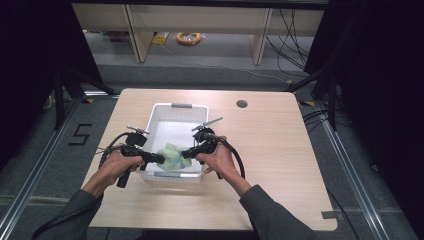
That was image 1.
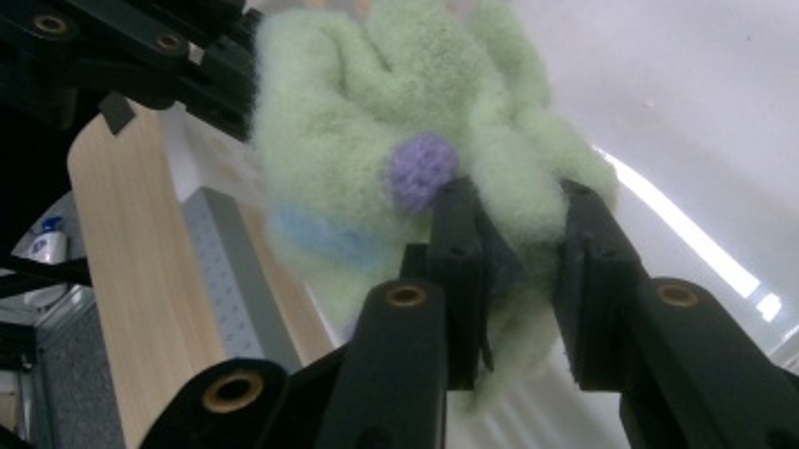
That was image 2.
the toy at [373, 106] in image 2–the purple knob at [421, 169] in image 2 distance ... 2.3cm
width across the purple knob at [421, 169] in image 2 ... 1.6cm
